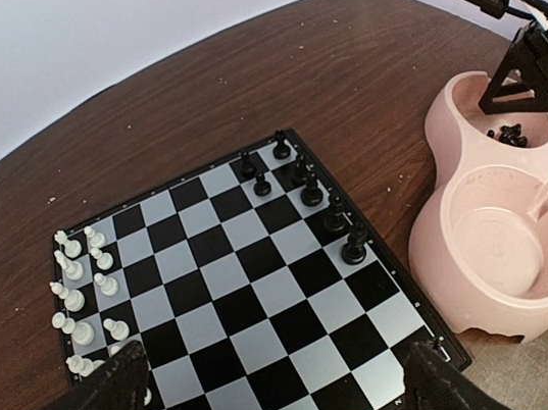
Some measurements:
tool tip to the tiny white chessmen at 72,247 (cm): 26.8
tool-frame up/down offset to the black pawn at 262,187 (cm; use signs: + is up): -4.0
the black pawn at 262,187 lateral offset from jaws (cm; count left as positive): 1.3
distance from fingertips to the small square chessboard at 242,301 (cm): 16.0
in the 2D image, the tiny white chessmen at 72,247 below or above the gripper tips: above
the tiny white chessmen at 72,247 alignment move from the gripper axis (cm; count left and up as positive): [19.2, -8.1]
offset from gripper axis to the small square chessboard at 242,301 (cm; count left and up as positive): [2.6, -9.3]
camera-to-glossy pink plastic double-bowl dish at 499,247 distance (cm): 25.2
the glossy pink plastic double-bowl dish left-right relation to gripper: right
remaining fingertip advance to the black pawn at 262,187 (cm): 21.5
